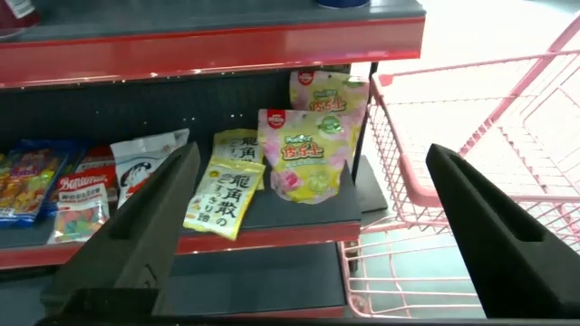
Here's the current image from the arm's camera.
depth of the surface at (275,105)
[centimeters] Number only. 72.5
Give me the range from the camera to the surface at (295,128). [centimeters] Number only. 54.5
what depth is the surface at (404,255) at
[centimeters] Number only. 103.8
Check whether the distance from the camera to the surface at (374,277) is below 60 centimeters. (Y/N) N.
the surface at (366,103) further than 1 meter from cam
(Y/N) N.
